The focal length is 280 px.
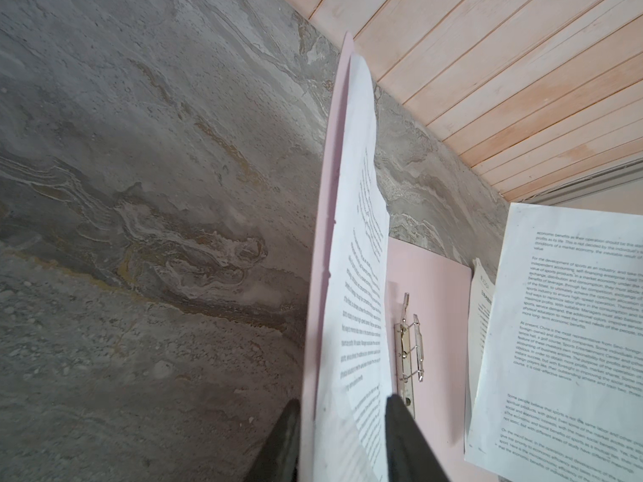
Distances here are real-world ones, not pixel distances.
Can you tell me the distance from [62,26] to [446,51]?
1.473 feet

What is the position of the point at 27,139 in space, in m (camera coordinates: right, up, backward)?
(-0.162, 0.053, -0.174)

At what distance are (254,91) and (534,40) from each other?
1.424 ft

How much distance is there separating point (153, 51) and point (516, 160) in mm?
726

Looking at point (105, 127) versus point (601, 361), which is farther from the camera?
point (601, 361)

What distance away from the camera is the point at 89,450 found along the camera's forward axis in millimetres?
155

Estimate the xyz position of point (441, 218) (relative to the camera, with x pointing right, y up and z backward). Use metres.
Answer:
(0.204, 0.034, -0.467)

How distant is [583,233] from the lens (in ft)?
0.897

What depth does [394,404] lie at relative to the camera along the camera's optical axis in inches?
3.32

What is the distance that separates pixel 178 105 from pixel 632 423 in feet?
1.498

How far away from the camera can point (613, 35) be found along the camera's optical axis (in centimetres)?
40.0

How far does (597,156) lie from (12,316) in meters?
0.964

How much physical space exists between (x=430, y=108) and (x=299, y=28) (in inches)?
11.33

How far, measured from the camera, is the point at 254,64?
0.291 metres

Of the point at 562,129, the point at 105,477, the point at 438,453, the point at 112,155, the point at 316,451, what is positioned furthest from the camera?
the point at 562,129

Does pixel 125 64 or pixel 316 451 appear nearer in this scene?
pixel 316 451

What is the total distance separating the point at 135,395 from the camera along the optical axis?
0.172 m

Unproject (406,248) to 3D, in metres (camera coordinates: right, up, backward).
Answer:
(0.117, -0.010, -0.378)

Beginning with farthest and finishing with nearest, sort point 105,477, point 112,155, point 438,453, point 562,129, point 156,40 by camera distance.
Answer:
point 562,129 > point 438,453 > point 156,40 > point 112,155 > point 105,477

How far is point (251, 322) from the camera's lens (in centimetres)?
22.4

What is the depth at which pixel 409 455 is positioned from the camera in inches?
2.56

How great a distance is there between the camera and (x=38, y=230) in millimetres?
166
